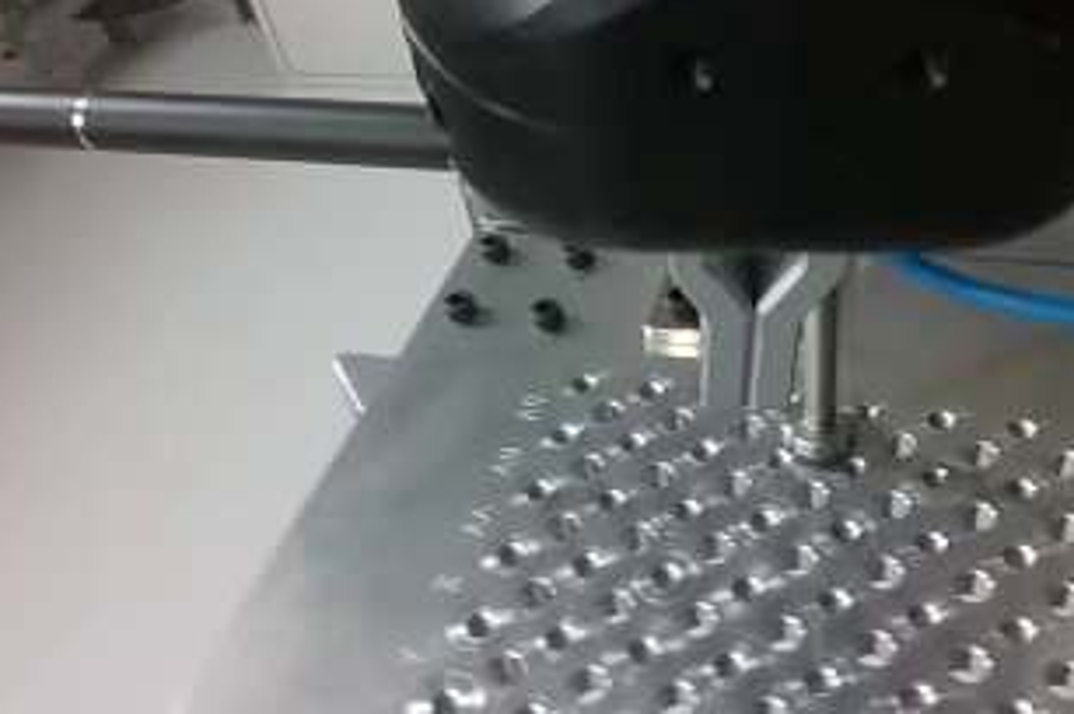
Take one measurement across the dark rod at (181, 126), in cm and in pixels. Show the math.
True span ≈ 2.7 cm
Opposite edges: (180, 152), (183, 96)
Apparent span = √((183 - 180)² + (152 - 96)²) = 56 px
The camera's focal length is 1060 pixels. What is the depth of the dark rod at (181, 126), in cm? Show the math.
Distance = focal length × true span / apparent span = 1060 × 2.7 / 56 = 51.1 cm
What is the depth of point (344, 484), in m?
0.289
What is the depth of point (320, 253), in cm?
155.2
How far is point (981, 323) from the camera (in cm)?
30.6
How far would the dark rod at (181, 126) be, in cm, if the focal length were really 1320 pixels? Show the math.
Distance = focal length × true span / apparent span = 1320 × 2.7 / 56 = 63.6 cm
